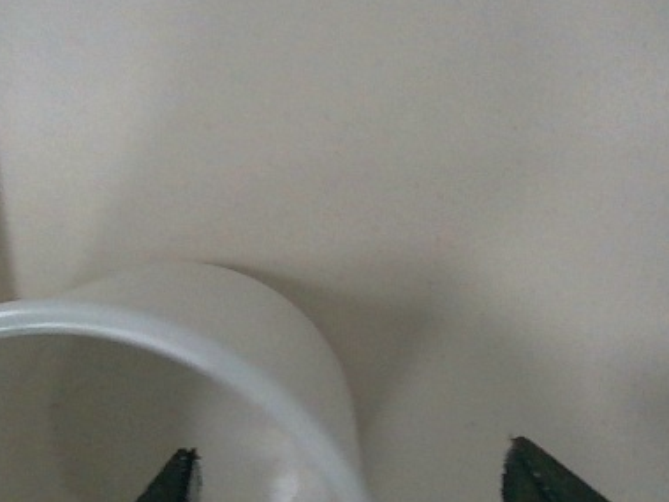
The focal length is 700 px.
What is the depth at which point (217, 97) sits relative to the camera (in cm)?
17.0

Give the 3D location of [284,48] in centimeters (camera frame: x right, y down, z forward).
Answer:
(-1.2, -4.8, 16.9)

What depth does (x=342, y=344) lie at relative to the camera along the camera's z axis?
0.176m

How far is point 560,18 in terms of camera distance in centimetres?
17.1

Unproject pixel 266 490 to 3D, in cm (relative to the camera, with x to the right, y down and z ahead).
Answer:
(-1.7, 6.0, 17.2)

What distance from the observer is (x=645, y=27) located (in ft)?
0.566

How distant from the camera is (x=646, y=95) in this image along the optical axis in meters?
0.174

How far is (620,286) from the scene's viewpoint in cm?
17.8

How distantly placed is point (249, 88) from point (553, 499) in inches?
4.65

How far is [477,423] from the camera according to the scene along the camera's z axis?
179mm

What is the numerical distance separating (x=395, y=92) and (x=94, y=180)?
0.250 feet

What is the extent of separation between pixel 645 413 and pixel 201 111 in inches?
5.25

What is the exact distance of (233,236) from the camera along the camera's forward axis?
0.174 meters

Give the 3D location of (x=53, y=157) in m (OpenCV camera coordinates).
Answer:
(-0.069, -0.023, 0.169)

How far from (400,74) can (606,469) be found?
0.112 meters

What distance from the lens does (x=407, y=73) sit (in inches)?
6.71

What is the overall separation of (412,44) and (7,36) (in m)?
0.097
